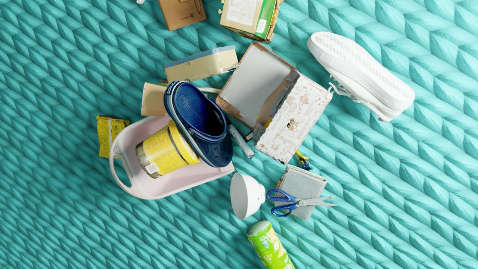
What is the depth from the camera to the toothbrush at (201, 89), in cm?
86.2
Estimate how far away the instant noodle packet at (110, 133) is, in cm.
96.6
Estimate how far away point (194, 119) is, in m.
0.729
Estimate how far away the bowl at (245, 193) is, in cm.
86.3
